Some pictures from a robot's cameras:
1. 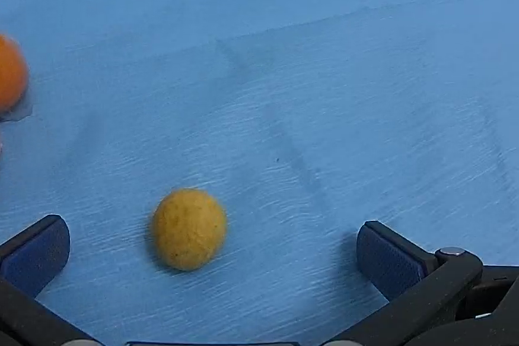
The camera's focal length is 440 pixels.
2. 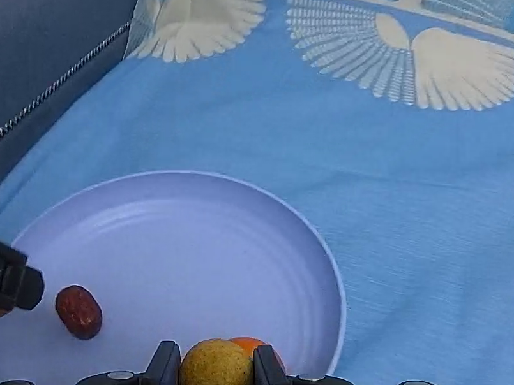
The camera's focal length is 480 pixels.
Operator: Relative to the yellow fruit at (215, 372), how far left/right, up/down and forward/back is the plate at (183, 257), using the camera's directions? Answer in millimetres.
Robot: 20 millimeters left / 26 millimeters up / 162 millimeters forward.
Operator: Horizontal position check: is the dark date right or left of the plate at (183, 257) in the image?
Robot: Left.
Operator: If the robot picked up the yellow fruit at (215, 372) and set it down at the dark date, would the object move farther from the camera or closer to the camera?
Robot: Farther.
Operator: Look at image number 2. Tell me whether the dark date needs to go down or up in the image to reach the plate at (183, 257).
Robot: Up.
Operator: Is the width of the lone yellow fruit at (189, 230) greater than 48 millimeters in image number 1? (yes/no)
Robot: No.
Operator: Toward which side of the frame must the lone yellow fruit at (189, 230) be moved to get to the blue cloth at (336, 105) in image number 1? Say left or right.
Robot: Right.
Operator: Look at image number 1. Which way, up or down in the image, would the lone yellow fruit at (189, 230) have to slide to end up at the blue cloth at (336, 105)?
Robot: Up.
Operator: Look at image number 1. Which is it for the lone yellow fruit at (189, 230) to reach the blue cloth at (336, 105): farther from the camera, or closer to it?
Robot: Farther.
